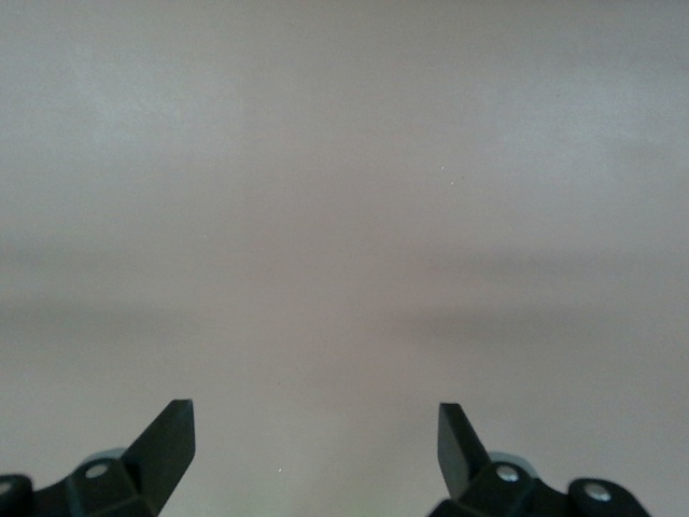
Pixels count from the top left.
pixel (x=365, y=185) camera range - 20.5in
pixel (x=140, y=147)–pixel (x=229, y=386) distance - 13.1in
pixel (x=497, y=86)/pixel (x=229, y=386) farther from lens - pixel (x=229, y=386)
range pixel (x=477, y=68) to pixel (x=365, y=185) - 7.5in
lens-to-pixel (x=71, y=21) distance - 18.4in
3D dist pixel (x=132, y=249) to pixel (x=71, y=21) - 10.5in
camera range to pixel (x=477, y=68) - 19.4in
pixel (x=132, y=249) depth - 20.9in
